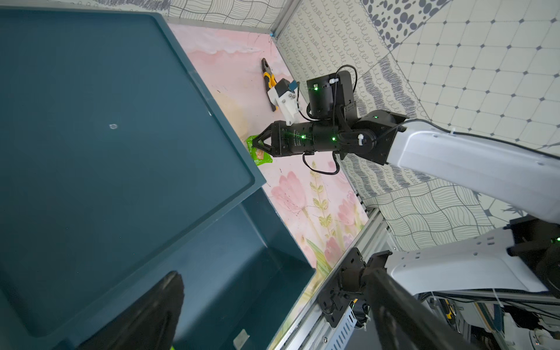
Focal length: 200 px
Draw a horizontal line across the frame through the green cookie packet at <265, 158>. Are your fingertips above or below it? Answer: below
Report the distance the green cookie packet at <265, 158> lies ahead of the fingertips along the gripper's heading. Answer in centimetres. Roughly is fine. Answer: 38 cm
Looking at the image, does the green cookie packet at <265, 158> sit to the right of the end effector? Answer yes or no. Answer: no
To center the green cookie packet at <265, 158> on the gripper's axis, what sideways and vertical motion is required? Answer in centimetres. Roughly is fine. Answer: 3 cm to the left / 10 cm down
